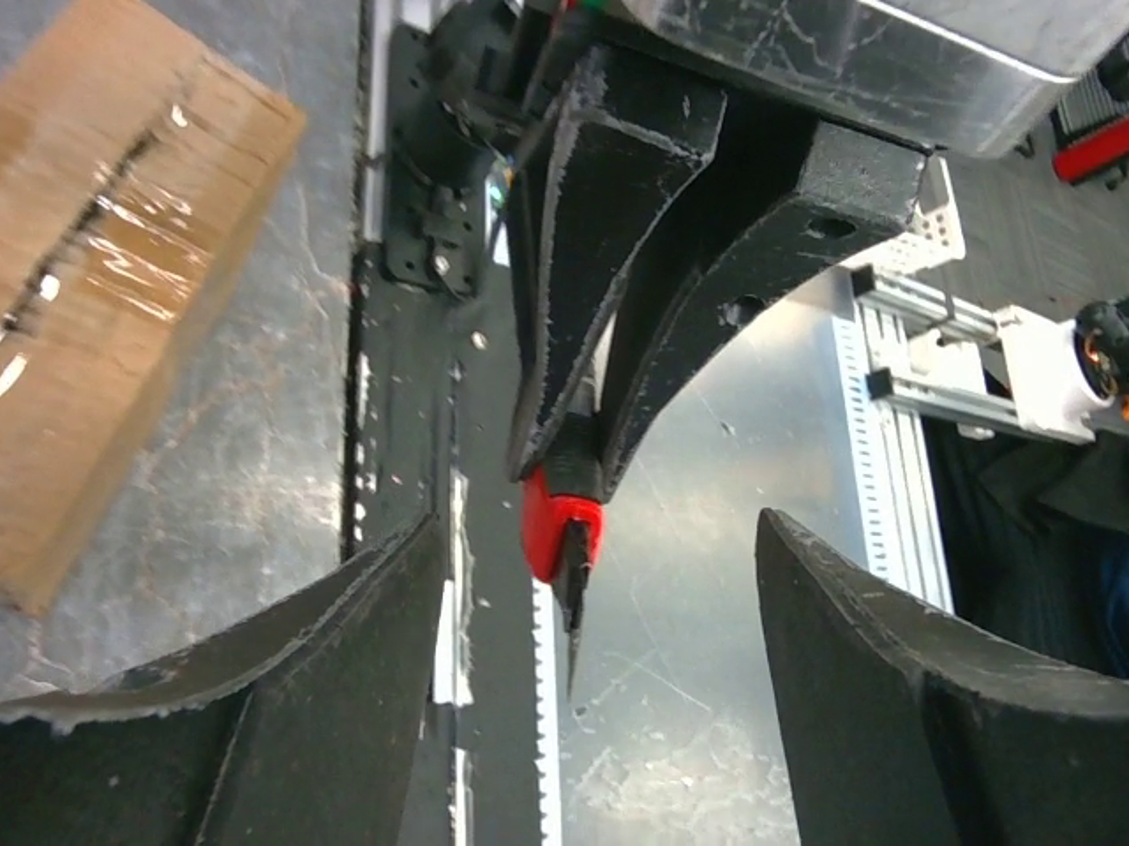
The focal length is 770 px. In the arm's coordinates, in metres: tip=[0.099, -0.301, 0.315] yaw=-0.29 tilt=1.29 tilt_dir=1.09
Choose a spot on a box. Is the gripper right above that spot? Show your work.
Box: pixel (46, 259)
Spot straight below the gripper: (278, 634)
Gap right in the image ≈ -0.112 m
Gap up in the image ≈ 0.093 m
Image right, in the arm's axes = (cos(yaw), sin(yaw)) = (cos(-0.29), sin(-0.29)) = (0.958, -0.286)
Image up, in the arm's axes = (-sin(yaw), cos(yaw)) = (0.286, 0.958)
Move = gap right × image right + gap up × image up = -0.112 × (0.958, -0.286) + 0.093 × (0.286, 0.958) = (-0.081, 0.121) m
New position = tip + move = (0.099, -0.301) + (-0.081, 0.121) = (0.018, -0.180) m
Distance to move = √((-0.081)² + 0.121²) = 0.146 m
Lined up (within 0.02 m)? 0.146 ≥ 0.02, so no
